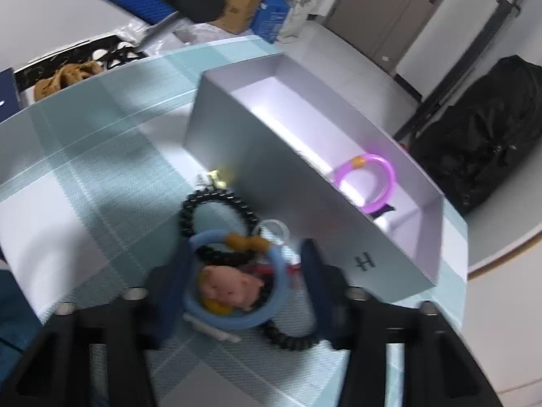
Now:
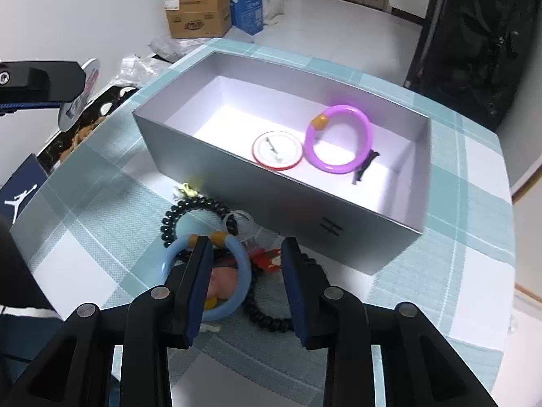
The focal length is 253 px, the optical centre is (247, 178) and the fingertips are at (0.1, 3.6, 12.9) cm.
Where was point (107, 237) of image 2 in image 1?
[105, 199]
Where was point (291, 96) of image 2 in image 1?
[333, 126]
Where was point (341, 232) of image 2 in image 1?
[371, 268]
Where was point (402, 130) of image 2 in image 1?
[416, 196]
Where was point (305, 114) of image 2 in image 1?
[338, 149]
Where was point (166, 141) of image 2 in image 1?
[220, 114]
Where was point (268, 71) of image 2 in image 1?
[323, 94]
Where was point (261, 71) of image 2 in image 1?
[315, 90]
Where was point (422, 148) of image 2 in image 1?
[431, 216]
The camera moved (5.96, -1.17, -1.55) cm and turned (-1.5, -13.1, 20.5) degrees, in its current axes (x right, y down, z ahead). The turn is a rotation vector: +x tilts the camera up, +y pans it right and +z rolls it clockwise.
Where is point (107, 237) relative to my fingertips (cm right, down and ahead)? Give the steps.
Same point in image 1: (105, 199)
Lens distortion: too large to triangulate
Depth by eye ≈ 16.4 cm
Right of the camera ≈ -10.3 cm
Down from the camera ≈ 4.4 cm
Offset = (right, down, depth) - fingertips = (-10.3, 4.4, 16.4) - (0.1, 3.6, 12.9) = (-10.4, 0.8, 3.5) cm
Between the fingers? no
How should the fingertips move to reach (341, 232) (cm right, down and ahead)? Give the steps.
Same point in image 1: (371, 268)
Lens distortion: too large to triangulate
Depth by eye ≈ 12.1 cm
Right of the camera ≈ 4.8 cm
Down from the camera ≈ 2.7 cm
Offset = (right, down, depth) - fingertips = (4.8, 2.7, 12.1) - (0.1, 3.6, 12.9) = (4.7, -0.9, -0.8) cm
Between the fingers? maybe
